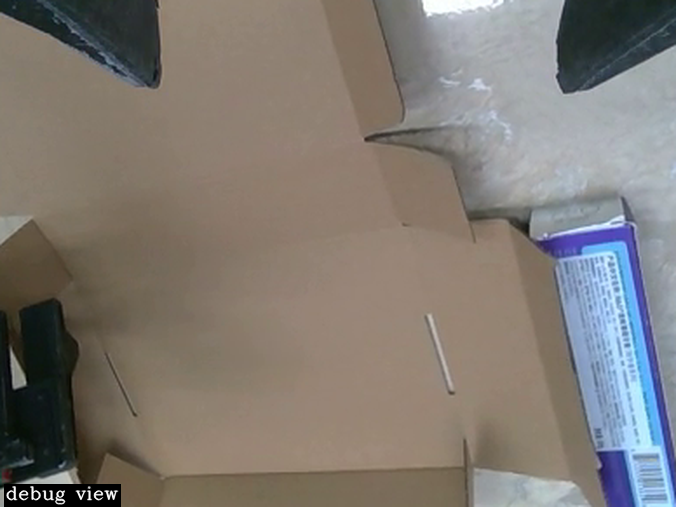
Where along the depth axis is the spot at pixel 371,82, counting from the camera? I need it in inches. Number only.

14.6

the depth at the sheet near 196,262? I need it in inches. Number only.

18.2

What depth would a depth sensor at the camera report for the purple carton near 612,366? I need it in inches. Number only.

14.2

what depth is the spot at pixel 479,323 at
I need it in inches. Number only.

16.5

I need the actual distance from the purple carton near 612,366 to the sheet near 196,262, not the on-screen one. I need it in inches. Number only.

10.4

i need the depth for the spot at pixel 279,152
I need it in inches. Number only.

16.0

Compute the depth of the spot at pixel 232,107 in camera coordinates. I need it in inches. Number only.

15.8

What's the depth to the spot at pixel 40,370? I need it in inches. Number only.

15.4

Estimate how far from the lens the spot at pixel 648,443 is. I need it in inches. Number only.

14.8

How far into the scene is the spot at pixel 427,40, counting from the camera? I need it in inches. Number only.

13.8

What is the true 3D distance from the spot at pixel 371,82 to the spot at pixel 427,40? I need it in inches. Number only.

1.5

